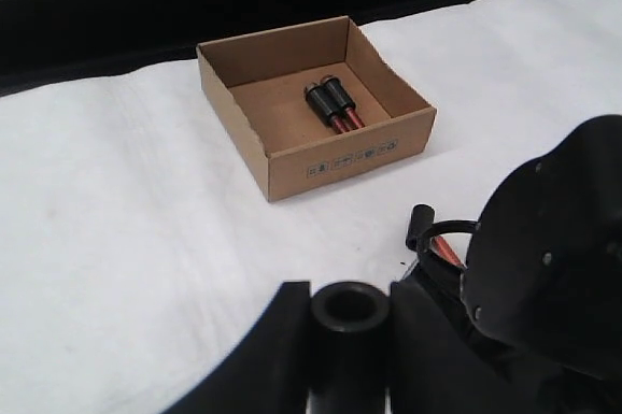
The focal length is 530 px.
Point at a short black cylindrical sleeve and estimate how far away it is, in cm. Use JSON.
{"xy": [350, 375], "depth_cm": 10.4}
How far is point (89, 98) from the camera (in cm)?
46.7
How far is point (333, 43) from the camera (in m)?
0.508
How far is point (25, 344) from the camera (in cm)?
32.5
